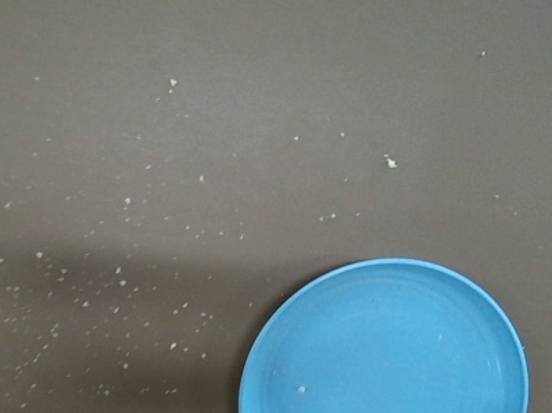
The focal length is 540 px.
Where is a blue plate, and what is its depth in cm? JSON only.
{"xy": [387, 390], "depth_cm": 38.1}
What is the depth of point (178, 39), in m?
0.344
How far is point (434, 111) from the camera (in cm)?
35.7
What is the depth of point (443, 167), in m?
0.363
